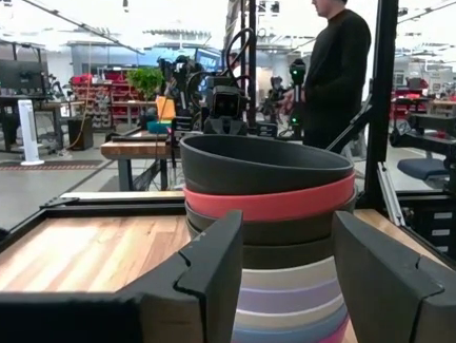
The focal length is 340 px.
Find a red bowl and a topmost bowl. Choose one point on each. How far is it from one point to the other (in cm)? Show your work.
Red bowl: at (305, 203), depth ≈ 23.8 cm
Topmost bowl: at (235, 165), depth ≈ 23.5 cm
Difference in the image plane ≈ 5.5 cm
Depth difference = 23.8 − 23.5 = 0.3 cm
Distance = √(difference in the image plane² + depth difference²) = √(5.5² + 0.3²) = 5.5 cm
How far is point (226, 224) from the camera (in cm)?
9.4
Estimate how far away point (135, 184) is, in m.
2.03
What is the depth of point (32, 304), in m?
0.04
